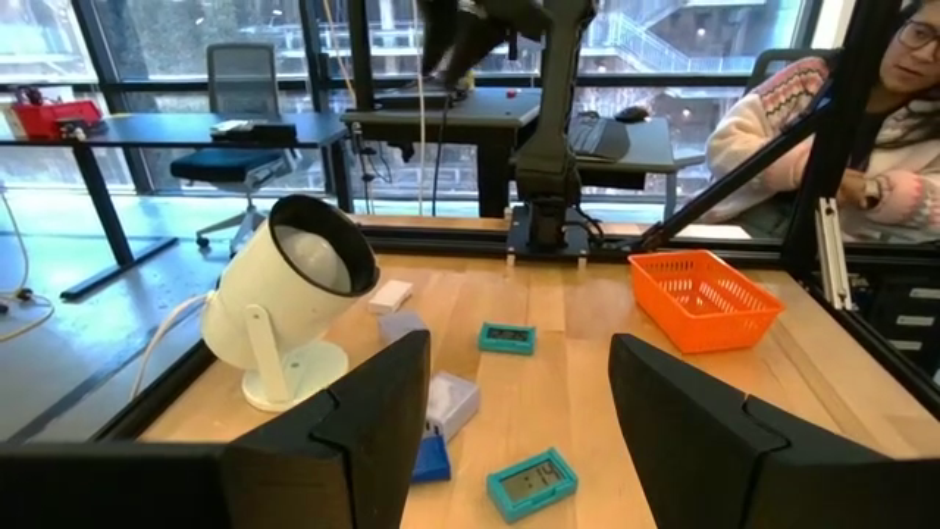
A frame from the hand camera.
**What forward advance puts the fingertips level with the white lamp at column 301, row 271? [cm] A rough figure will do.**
Approximately 25 cm

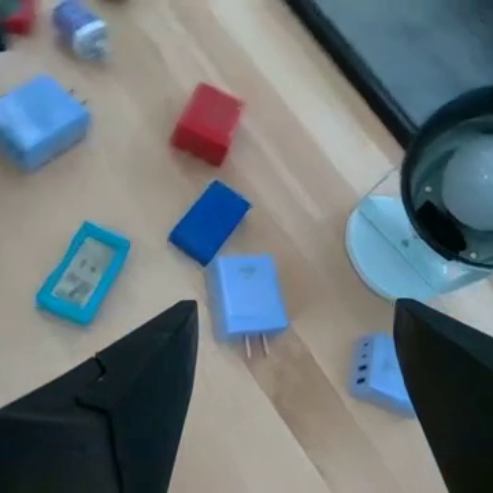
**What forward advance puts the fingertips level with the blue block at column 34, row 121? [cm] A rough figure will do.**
Approximately 21 cm

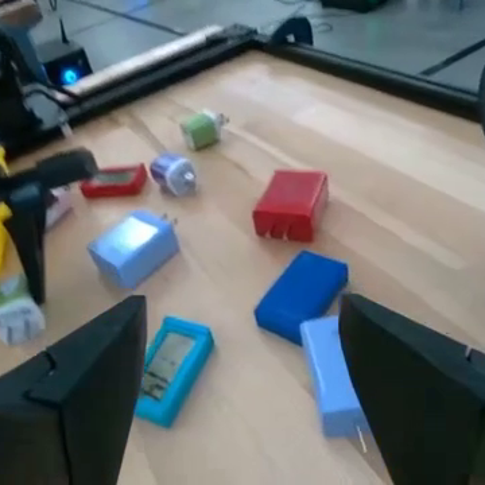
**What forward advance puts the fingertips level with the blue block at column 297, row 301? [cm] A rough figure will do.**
Approximately 15 cm

